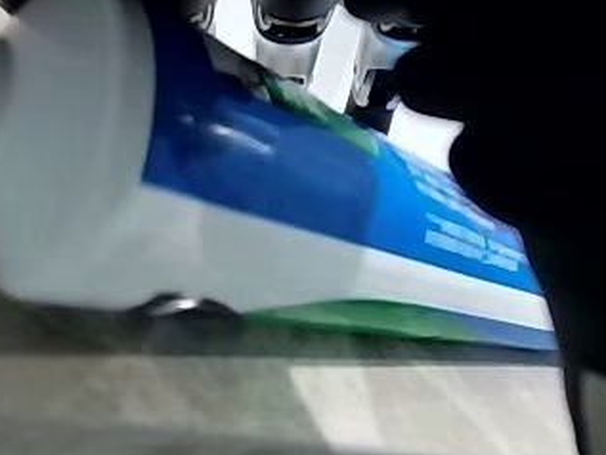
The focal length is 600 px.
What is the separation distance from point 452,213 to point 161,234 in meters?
0.075

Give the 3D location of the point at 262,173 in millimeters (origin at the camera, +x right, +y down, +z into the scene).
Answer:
(-6, -8, 93)

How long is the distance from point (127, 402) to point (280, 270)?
0.050 meters

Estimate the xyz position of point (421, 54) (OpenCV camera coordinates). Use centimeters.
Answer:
(1.2, -1.8, 6.4)

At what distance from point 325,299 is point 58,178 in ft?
0.222

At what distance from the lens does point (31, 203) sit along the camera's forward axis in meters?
0.076

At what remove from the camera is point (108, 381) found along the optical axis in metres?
0.130

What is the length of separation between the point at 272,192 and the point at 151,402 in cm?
6.5

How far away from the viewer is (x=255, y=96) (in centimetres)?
9.3

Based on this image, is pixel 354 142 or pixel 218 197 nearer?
pixel 218 197

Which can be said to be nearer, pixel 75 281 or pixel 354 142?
pixel 75 281

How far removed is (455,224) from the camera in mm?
136

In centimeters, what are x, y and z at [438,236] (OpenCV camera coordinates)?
(3.0, 0.2, 13.9)

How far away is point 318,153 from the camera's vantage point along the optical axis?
4.13 inches

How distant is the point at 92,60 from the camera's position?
0.243 ft

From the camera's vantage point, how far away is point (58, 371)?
0.126m

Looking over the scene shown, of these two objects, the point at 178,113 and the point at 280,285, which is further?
the point at 280,285

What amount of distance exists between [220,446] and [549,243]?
0.319 feet

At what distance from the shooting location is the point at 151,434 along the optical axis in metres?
0.130

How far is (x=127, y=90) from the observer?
75 millimetres

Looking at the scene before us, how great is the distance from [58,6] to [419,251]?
3.52 inches
